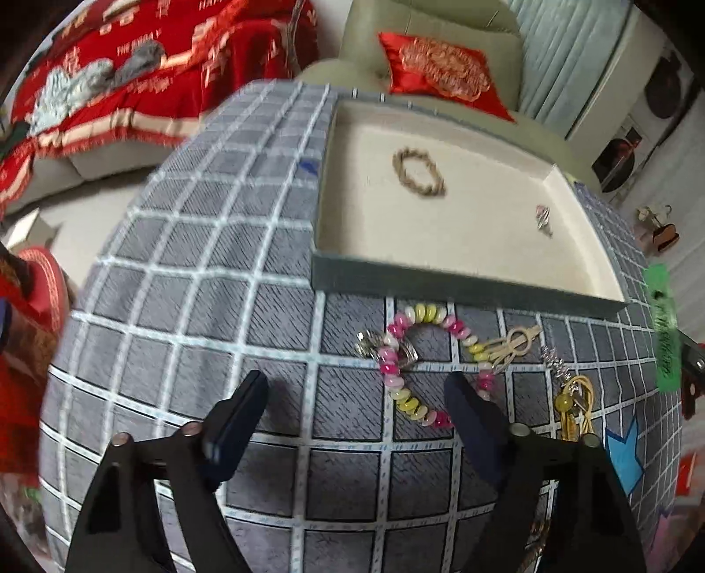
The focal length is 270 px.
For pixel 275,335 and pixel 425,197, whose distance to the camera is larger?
pixel 425,197

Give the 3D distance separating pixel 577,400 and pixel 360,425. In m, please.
0.163

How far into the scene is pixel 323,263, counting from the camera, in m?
0.126

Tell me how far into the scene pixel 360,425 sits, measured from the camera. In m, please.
0.122

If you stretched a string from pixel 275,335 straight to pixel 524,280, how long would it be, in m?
0.182

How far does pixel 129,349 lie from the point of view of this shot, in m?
0.116

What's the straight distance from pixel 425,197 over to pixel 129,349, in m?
0.234

